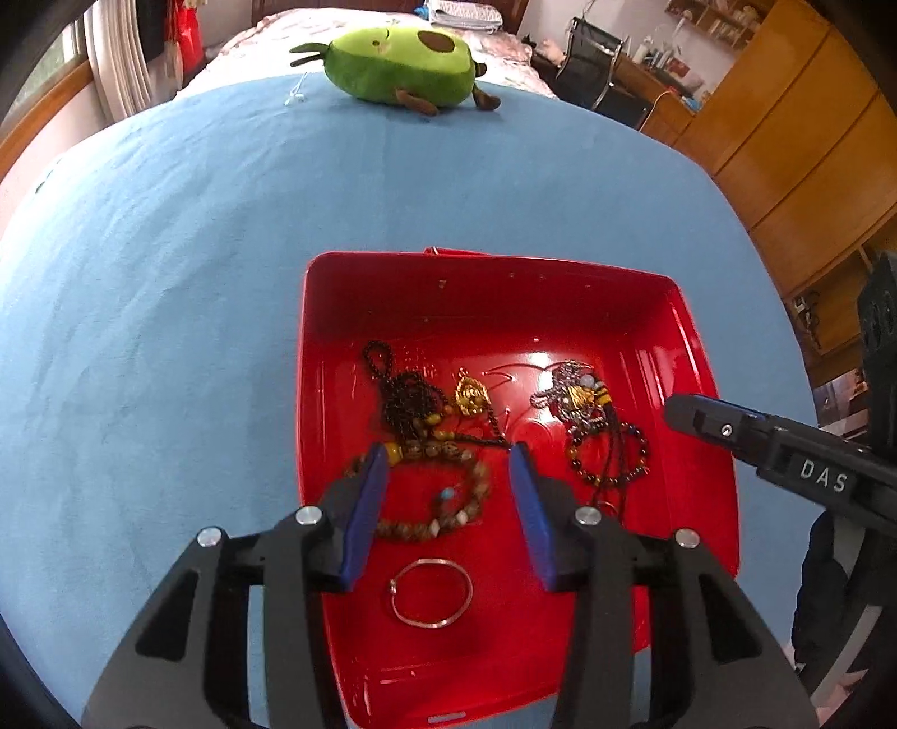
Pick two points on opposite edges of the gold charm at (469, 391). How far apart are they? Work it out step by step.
Real size ≈ 3.2 cm
Edges: (462, 367), (477, 415)
Apparent size = √((477 − 462)² + (415 − 367)²) = 50 px
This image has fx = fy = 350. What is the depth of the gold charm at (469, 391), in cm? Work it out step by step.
Distance from the camera = focal length × real size ÷ apparent size = 350 × 3.2 ÷ 50 = 22.4 cm
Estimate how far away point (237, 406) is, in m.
0.178
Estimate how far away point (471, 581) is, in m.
0.173
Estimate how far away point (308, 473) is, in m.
0.133
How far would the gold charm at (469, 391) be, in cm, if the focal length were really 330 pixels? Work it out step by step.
Distance from the camera = focal length × real size ÷ apparent size = 330 × 3.2 ÷ 50 = 21.1 cm
